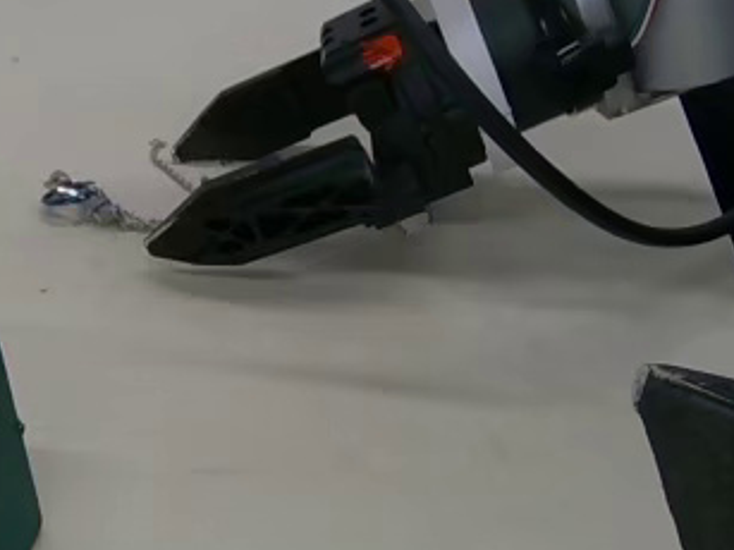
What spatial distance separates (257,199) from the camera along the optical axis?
278mm

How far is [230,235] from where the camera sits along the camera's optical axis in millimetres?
284

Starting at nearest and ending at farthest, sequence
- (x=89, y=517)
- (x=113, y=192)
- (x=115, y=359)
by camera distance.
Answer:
(x=89, y=517) < (x=115, y=359) < (x=113, y=192)

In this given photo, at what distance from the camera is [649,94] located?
11.60 inches

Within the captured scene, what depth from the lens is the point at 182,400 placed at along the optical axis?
25.2cm

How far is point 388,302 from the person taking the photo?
28.7 cm

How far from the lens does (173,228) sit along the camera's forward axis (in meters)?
0.29

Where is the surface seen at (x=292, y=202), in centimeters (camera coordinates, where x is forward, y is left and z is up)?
(27.7, 2.2, 2.1)

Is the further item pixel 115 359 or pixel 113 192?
pixel 113 192

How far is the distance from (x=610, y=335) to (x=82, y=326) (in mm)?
153

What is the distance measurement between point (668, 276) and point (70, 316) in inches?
7.16

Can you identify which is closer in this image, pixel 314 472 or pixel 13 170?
pixel 314 472

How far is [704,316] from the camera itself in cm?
28.7

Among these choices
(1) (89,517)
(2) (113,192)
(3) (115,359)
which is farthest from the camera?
(2) (113,192)

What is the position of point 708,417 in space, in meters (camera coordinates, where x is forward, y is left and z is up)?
(0.091, -0.031, -0.013)

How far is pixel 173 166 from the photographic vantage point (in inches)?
14.06

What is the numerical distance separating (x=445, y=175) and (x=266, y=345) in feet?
0.23

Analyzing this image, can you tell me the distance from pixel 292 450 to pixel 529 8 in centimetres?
14.2

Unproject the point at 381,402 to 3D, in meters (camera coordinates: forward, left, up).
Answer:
(0.254, -0.003, -0.034)

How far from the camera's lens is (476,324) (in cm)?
28.0

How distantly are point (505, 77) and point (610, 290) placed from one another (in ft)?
0.23

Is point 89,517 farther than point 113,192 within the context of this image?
No

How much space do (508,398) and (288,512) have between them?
69 millimetres
